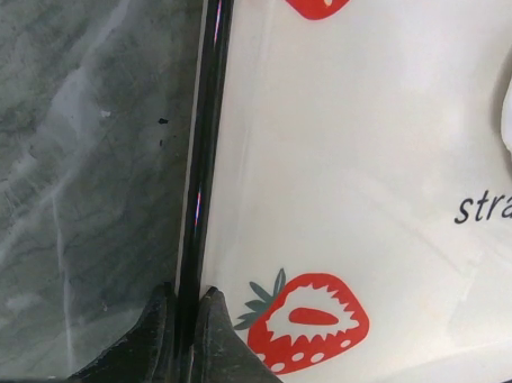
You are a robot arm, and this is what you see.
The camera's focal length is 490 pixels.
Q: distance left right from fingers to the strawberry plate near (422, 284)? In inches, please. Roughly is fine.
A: right: 4 in
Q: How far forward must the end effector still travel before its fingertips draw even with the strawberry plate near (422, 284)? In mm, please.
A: 36 mm
